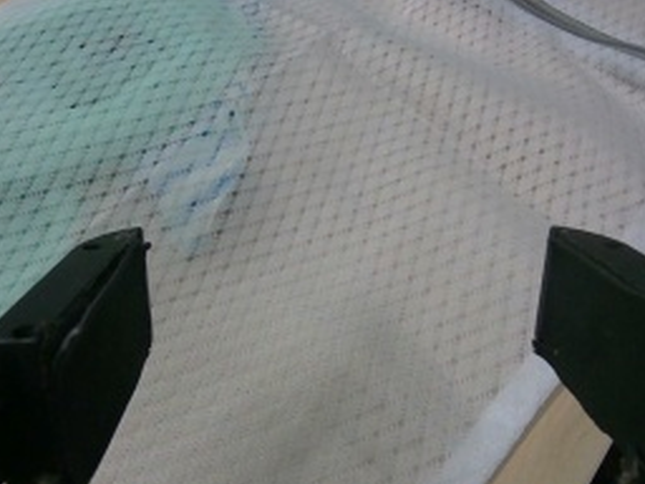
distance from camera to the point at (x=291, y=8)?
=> 9.7 inches
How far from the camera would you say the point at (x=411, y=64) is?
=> 9.2 inches
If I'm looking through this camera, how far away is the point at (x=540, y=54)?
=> 9.8 inches
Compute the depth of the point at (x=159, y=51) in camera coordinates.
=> 8.2 inches
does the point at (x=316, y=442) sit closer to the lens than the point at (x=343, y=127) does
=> yes
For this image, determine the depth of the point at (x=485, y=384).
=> 6.4 inches
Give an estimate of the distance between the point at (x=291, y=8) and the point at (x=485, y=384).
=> 7.2 inches
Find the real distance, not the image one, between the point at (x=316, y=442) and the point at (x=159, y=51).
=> 6.1 inches
